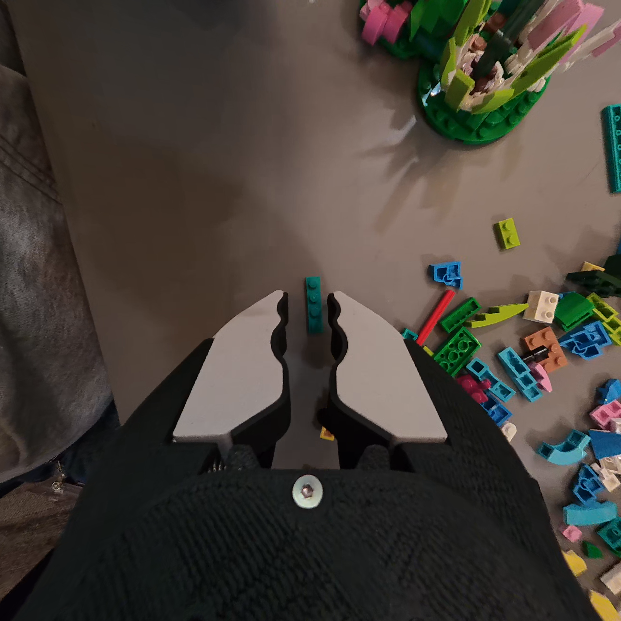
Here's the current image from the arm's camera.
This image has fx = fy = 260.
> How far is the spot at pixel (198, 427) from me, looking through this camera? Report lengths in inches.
2.6 inches
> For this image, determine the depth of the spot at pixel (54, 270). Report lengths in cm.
16.0 centimetres
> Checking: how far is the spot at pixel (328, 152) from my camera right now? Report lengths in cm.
14.9 centimetres
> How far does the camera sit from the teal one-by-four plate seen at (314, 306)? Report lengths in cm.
14.8 centimetres
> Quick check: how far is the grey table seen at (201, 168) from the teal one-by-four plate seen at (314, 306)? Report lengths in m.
0.102 metres
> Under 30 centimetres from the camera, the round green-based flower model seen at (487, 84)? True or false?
true
